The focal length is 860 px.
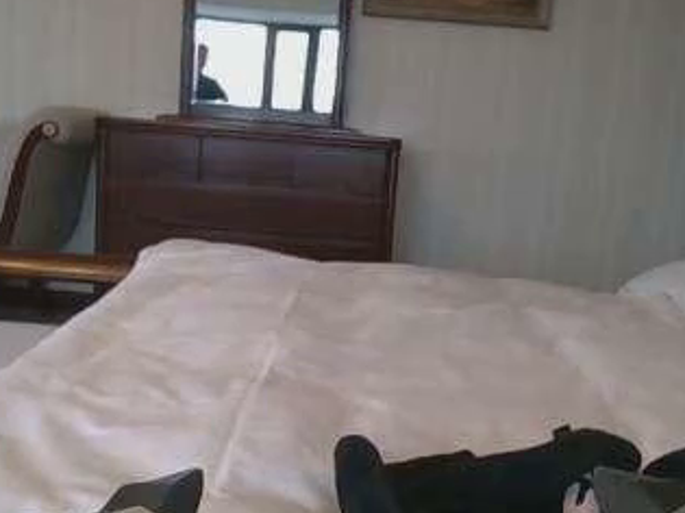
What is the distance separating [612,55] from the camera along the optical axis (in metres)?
3.72

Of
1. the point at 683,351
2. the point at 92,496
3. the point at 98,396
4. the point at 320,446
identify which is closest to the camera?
the point at 92,496

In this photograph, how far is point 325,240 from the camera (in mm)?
3351

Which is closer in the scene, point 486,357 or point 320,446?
point 320,446

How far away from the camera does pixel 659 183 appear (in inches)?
149.20

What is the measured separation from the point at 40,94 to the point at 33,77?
0.254 ft

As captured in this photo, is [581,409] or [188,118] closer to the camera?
[581,409]

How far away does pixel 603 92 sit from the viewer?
3.74 metres

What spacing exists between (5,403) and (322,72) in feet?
10.04

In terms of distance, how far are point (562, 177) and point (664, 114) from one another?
519 millimetres

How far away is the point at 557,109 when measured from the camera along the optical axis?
12.302ft

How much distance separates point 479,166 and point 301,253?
0.96 m

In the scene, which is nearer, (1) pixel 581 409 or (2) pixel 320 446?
(2) pixel 320 446

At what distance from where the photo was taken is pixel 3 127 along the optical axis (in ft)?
11.19

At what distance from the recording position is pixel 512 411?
88.0 cm

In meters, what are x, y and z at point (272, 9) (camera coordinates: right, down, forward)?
(-0.292, -1.043, 3.663)

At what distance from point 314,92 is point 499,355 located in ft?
9.03

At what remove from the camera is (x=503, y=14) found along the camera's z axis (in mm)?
3688

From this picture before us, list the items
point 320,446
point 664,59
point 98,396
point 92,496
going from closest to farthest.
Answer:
point 92,496, point 320,446, point 98,396, point 664,59

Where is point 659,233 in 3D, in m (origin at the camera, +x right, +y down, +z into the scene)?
(1.426, -0.102, 3.820)

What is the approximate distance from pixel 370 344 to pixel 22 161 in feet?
7.60

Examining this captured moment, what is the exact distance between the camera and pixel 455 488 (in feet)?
2.03

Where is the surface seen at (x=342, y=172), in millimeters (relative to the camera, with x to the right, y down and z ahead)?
(2, -321, 3320)
